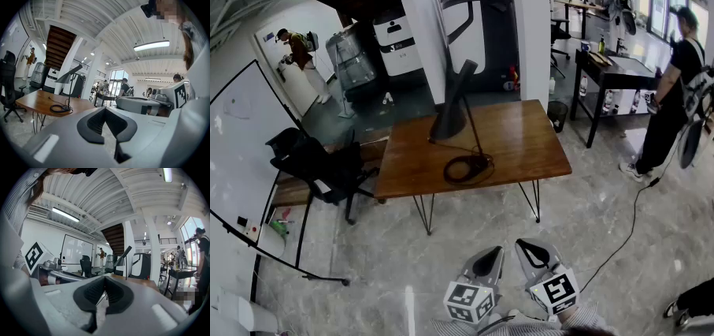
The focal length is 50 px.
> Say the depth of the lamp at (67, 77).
About 0.42 meters.
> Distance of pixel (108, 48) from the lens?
About 1.93 meters.
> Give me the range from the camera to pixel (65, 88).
About 1.47 meters.
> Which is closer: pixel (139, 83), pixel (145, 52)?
Pixel (145, 52).
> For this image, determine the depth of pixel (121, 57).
About 2.39 meters.
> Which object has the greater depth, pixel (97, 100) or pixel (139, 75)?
Pixel (139, 75).
